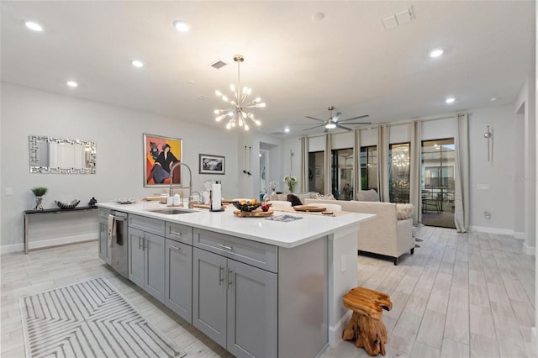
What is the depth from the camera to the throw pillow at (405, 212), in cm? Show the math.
Opposite edges: (396, 211), (413, 211)
Actual size parallel to the image plane ≈ 29.1 cm
Size in pixels = 413 - 396 = 17 px
Focal length ≈ 240 px
Distance = focal length * actual size / size in pixels = 240 * 29.1 / 17 = 410.8 cm
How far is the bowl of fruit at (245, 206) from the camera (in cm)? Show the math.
Opposite edges: (232, 204), (261, 205)
Actual size parallel to the image plane ≈ 26.4 cm
Size in pixels = sqrt((261 - 232)^2 + (205 - 204)^2) = 29 px
Distance = focal length * actual size / size in pixels = 240 * 26.4 / 29 = 218.5 cm
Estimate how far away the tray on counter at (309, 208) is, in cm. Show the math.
Opposite edges: (293, 208), (326, 209)
Actual size parallel to the image plane ≈ 35.7 cm
Size in pixels = sqrt((326 - 293)^2 + (209 - 208)^2) = 33 px
Distance = focal length * actual size / size in pixels = 240 * 35.7 / 33 = 259.6 cm
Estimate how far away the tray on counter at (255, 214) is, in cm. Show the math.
Opposite edges: (233, 213), (272, 213)
Actual size parallel to the image plane ≈ 35.8 cm
Size in pixels = 272 - 233 = 39 px
Distance = focal length * actual size / size in pixels = 240 * 35.8 / 39 = 220.3 cm
